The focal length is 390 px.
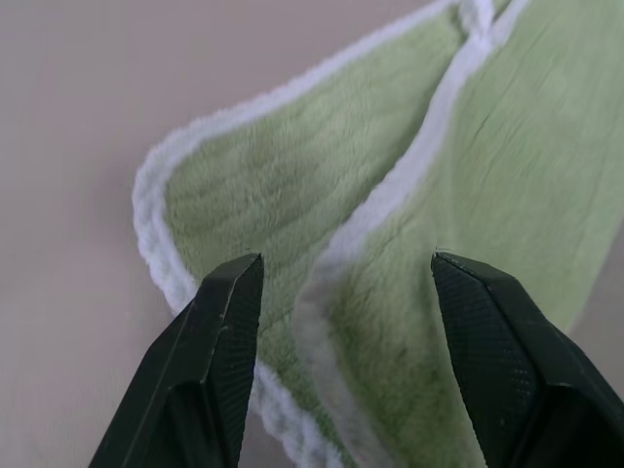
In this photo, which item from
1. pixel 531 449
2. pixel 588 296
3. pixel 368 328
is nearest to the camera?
pixel 531 449

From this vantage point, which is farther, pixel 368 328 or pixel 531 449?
pixel 368 328

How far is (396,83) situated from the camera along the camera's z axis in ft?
0.48

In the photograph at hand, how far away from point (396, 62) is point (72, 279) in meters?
0.13

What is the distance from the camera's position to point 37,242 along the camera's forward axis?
10.5 cm

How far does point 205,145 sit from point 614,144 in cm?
15.9

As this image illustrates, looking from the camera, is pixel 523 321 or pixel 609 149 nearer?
pixel 523 321

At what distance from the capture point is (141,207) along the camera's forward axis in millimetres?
108

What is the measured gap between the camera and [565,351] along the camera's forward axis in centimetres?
6.2

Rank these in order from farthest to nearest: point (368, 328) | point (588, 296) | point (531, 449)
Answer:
point (588, 296) → point (368, 328) → point (531, 449)

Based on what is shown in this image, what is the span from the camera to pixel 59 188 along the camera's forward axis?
110mm

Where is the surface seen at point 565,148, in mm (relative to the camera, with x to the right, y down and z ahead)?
(98, -33, 146)

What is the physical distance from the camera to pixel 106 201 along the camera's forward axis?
0.358 feet

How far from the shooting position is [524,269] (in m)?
0.13

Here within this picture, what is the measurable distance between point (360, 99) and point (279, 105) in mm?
30

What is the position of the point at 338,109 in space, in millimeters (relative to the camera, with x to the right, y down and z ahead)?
(10, -45, 137)

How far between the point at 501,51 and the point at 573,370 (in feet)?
0.47

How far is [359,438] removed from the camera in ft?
0.28

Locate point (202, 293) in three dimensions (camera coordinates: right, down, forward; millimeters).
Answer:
(-21, 11, 74)

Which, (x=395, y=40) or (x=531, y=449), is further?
(x=395, y=40)

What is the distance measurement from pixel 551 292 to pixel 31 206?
0.537ft

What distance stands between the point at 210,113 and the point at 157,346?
8.5 cm

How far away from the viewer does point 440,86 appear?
14.3cm
